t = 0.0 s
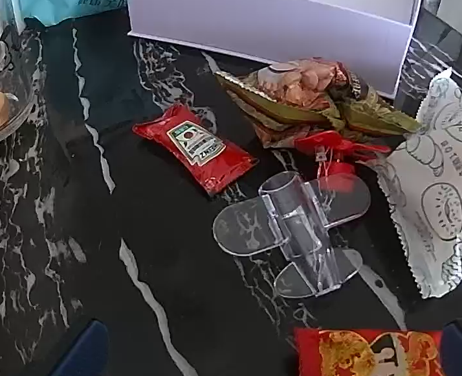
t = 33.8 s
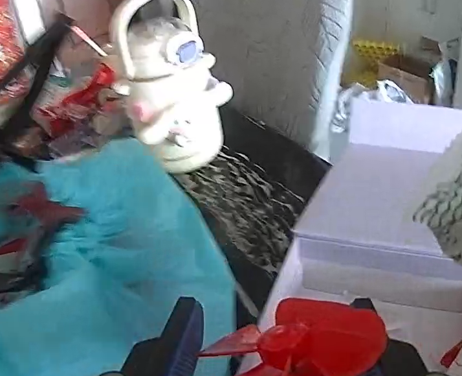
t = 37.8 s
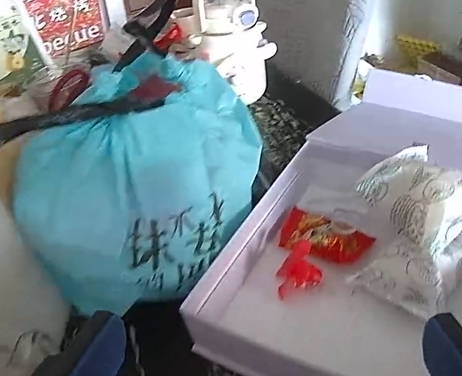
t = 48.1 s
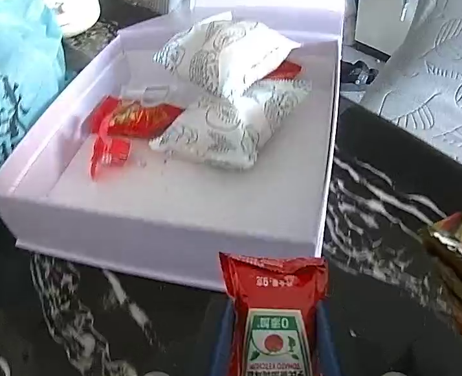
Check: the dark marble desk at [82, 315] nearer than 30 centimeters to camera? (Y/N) Y
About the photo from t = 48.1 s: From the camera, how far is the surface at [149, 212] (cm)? 28.3 centimeters
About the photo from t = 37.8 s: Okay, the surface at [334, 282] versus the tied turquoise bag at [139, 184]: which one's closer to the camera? The tied turquoise bag at [139, 184]
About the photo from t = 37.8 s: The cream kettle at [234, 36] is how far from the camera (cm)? 50.9 centimeters
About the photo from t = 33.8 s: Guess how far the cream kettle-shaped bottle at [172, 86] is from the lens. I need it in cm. 38.0 centimeters
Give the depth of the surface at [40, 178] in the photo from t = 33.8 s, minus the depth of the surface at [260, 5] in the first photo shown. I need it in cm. -10.2 centimeters
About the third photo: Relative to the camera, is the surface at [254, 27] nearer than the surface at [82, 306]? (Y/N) N
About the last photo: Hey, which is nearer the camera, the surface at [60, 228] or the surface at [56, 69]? The surface at [60, 228]
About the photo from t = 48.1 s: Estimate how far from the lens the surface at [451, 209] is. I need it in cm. 26.2 centimeters
